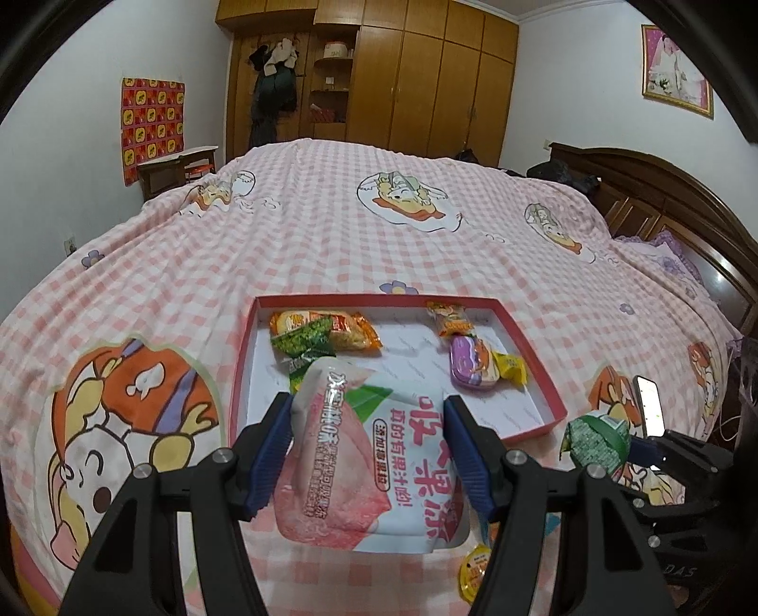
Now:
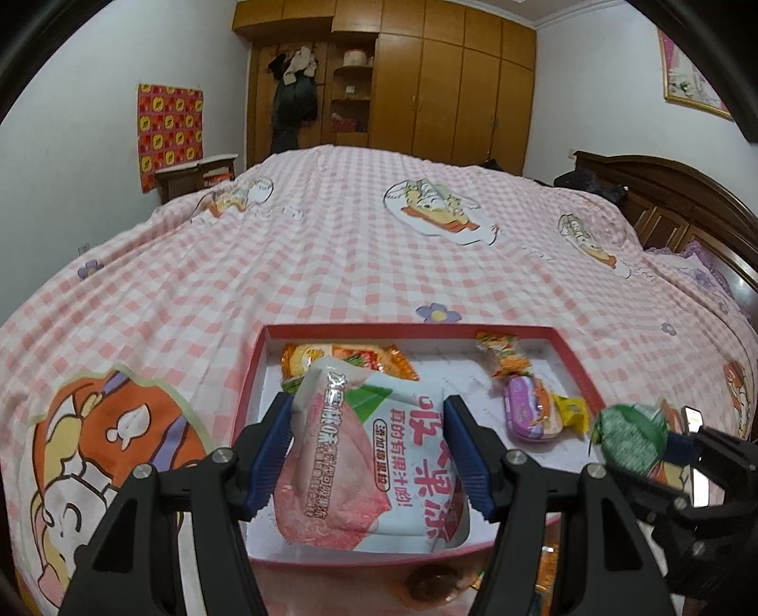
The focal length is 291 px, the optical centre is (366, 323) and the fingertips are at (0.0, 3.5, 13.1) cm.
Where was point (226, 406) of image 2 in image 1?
[227, 358]
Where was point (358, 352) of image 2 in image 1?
[329, 315]
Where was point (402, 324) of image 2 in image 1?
[366, 295]
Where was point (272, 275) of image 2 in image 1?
[258, 259]
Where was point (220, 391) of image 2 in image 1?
[222, 348]
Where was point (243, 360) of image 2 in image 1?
[239, 324]
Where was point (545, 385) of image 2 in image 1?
[485, 344]
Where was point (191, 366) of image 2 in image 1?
[195, 332]
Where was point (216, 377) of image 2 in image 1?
[218, 338]
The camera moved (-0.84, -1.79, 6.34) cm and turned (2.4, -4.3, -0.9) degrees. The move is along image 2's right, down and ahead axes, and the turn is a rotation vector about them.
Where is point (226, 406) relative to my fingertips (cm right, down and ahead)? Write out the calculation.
Match in image 1: (227, 358)
Lens distortion: too large to triangulate
Estimated depth ≈ 17.8 cm
Right of the camera ≈ -9.7 cm
Down from the camera ≈ 5.7 cm
Offset = (right, down, depth) − fingertips = (-9.7, 5.7, 17.8) − (0.0, 3.5, 13.1) = (-9.7, 2.2, 4.7) cm
Would closing now pinch that exact spot? no
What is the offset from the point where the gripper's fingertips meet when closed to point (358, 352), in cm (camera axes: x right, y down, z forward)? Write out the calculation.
Match in image 1: (329, 315)
Lens distortion: small
Without the rotation = (329, 315) rotated by (-2.4, 4.3, 0.9) degrees = (351, 327)
Shift in y = 327 − 352 = -25 px
Pixels from centre = 327 − 323 = 4 px
Depth = (focal length × move down − pixels from centre × move ahead) / shift = (291 × (-1.79) − 4 × 6.34) / (-25) = (-520.89 − 25.36) / (-25) = -546.25 / (-25) = 21.9 cm
Right of the camera = (x − centre x) × depth / focal length = (358 − 366) × 21.9 / 291 = -0.6 cm
Down from the camera = (y − centre y) × depth / focal length = (352 − 323) × 21.9 / 291 = 2.2 cm
Offset = (right, down, depth) − fingertips = (-0.6, 2.2, 21.9) − (0.0, 3.5, 13.1) = (-0.6, -1.3, 8.8) cm
Would closing now pinch that exact spot? no
